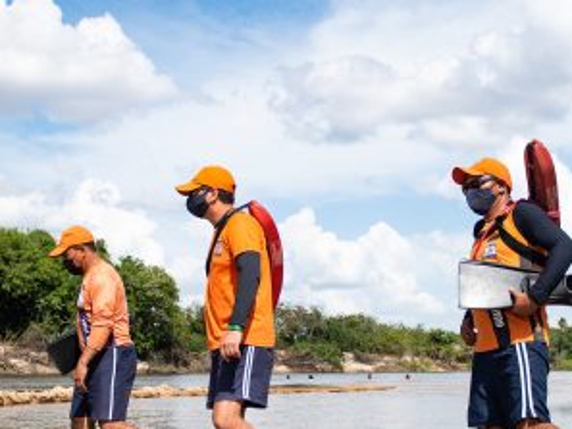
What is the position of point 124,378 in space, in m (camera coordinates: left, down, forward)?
(1.26, 1.29, 6.70)

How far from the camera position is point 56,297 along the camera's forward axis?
6799cm

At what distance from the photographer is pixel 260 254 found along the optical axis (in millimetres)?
5531

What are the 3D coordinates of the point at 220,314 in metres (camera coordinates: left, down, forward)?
(0.42, 0.66, 5.57)

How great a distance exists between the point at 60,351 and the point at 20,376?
52076 millimetres

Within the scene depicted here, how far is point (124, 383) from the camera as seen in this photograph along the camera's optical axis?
6.69m

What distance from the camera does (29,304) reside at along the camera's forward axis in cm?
6887

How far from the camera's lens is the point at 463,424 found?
1270 cm

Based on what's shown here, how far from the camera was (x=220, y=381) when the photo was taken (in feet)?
17.9

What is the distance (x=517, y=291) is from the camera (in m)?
4.66

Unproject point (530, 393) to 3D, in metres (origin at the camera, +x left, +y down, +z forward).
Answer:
(-1.31, 0.96, 4.49)

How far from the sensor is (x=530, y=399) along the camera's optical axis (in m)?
4.47

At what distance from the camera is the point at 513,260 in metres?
4.77
